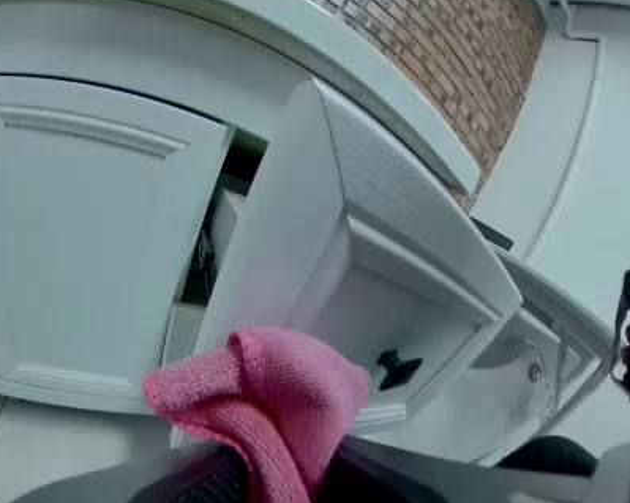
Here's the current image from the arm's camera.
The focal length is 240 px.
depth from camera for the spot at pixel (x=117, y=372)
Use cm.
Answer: 23.5 centimetres
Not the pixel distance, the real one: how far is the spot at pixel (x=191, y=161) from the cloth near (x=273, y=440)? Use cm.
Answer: 25.8 centimetres
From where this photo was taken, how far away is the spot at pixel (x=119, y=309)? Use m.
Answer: 0.227 metres
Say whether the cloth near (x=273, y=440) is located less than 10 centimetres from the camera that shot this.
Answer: yes
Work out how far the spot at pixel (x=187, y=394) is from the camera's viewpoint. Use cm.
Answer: 6.7 centimetres
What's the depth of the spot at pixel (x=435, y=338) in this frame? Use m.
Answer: 0.187 metres
